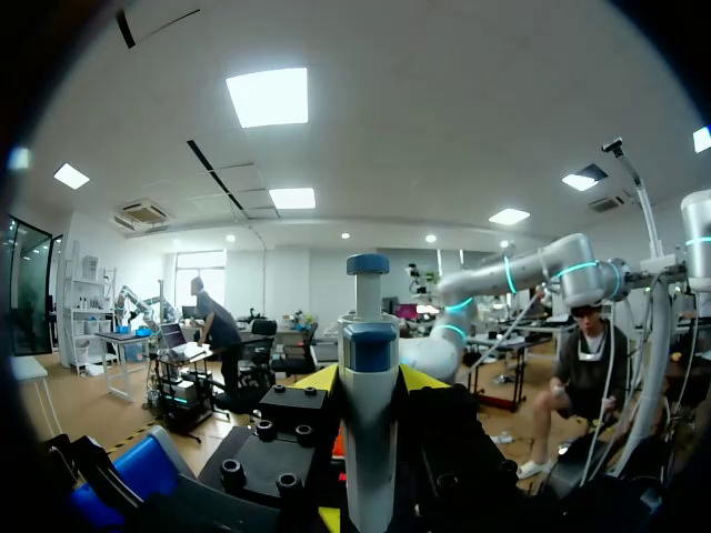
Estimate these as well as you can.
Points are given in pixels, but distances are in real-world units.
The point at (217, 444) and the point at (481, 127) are 3.583 m apart.
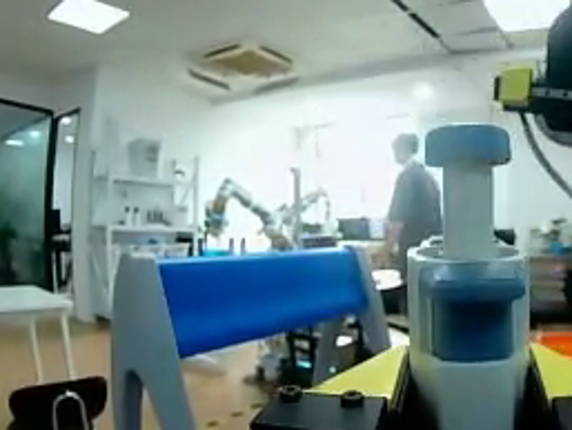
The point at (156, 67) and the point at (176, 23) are 1.224 m apart.
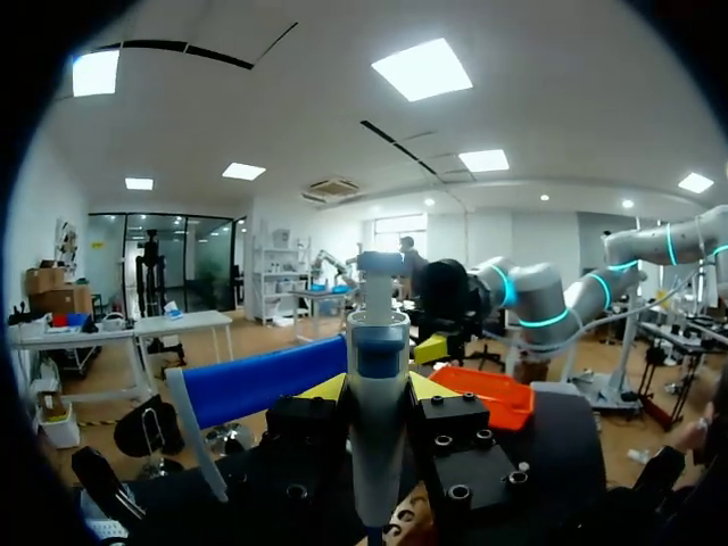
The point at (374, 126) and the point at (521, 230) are 3.892 m apart.
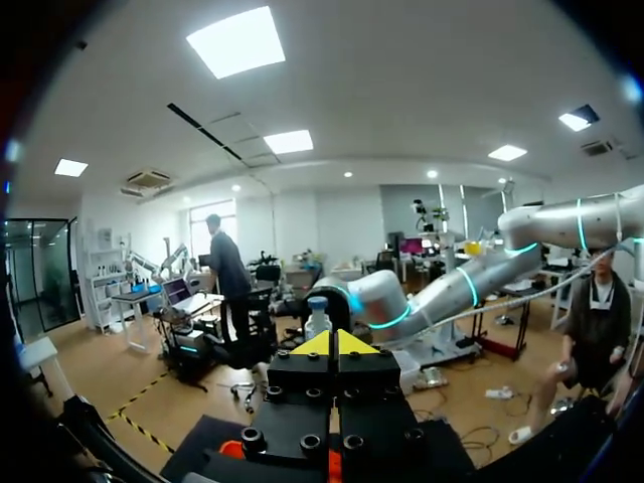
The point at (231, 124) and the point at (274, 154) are 1.134 m apart.
